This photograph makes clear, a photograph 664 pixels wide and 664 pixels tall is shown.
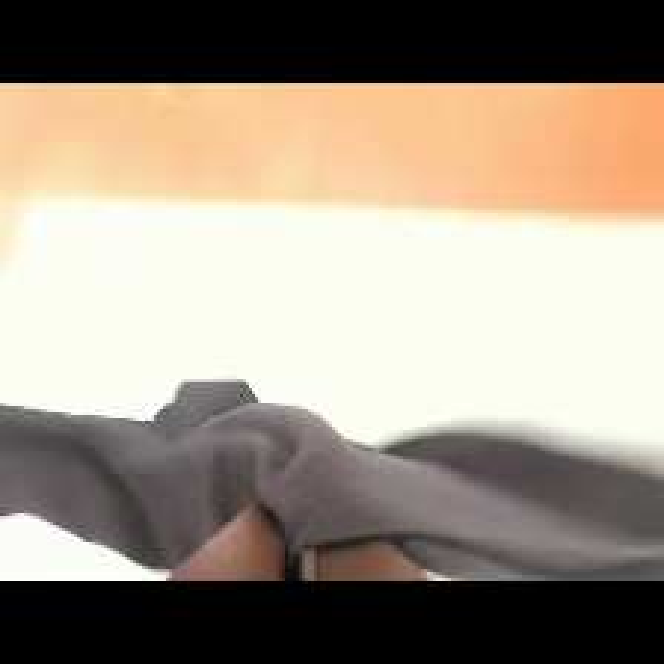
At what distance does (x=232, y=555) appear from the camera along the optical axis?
14.0cm

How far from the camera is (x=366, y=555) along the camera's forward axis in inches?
5.57
